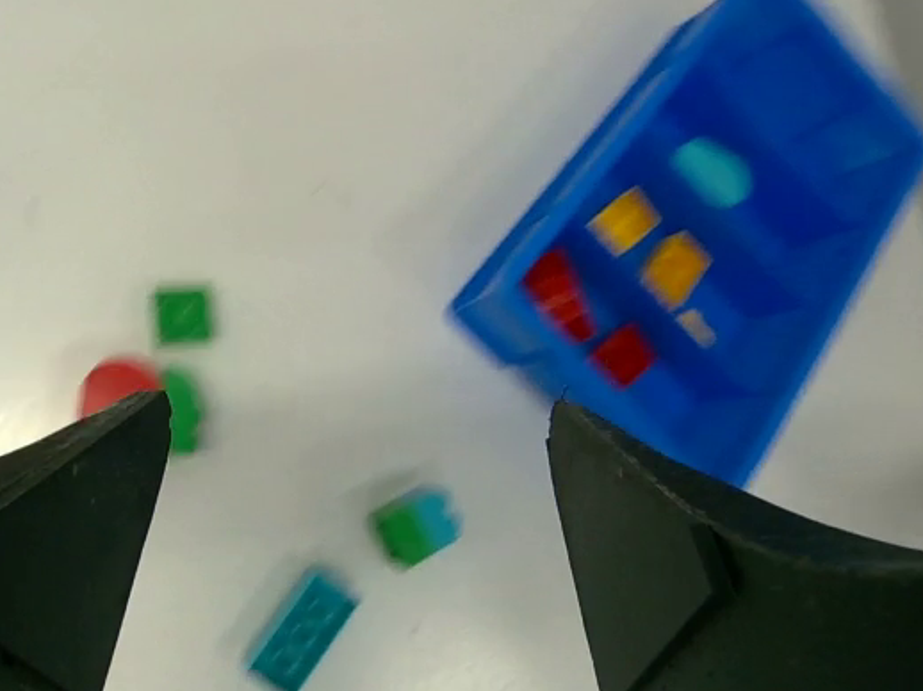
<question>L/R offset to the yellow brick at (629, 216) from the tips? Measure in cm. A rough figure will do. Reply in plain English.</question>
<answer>Should be 18 cm right.</answer>
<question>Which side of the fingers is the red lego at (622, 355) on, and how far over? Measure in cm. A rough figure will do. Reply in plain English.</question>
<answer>16 cm right, roughly.</answer>
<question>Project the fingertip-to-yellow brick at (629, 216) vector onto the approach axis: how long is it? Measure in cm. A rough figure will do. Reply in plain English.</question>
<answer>That'd be 29 cm.</answer>
